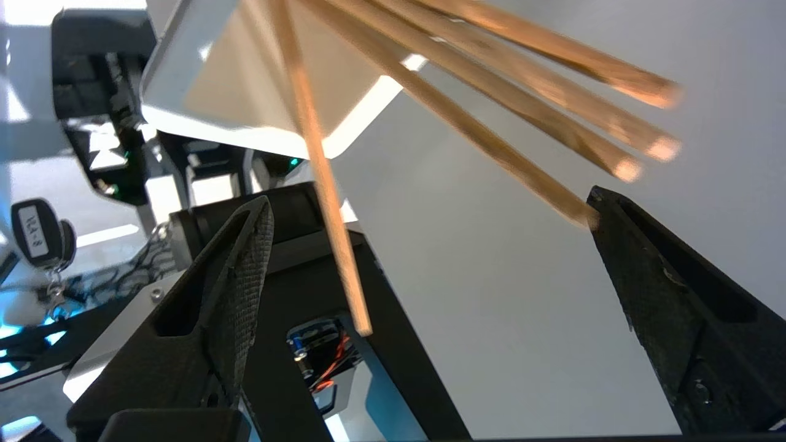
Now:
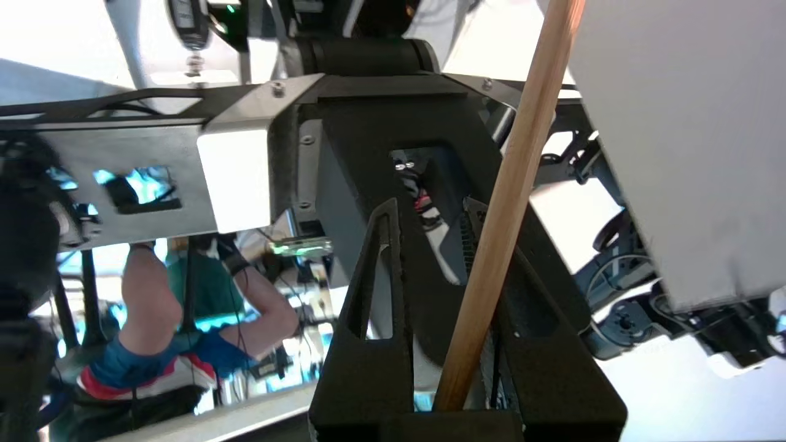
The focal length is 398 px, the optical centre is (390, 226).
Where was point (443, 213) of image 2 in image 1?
[364, 359]
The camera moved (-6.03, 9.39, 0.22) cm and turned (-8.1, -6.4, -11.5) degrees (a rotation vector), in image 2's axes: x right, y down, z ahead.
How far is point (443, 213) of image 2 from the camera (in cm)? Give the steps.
Same point in image 1: (364, 359)
Lens distortion: small
With the camera's turn undone = (364, 359) rotated by (8.1, 6.4, 11.5) degrees = (389, 296)
Parallax in y = 296 − 213 = 83 px
Pixels from centre = 296 − 226 = 70 px
Depth = (focal length × move down − pixels from centre × move ahead) / parallax = (398 × 9.39 − 70 × 0.22) / 83 = (3737.22 − 15.4) / 83 = 3721.82 / 83 = 44.8 cm
